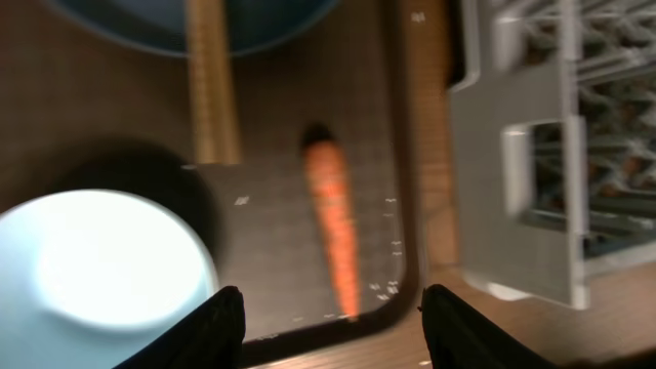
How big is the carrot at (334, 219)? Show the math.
True size ≈ 13.0 cm
Endpoints: (321, 142), (351, 318)
Apparent size = √((351 − 321)² + (318 − 142)²) = 179 px
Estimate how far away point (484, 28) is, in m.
0.220
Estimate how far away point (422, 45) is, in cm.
25.8
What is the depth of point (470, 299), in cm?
28.9
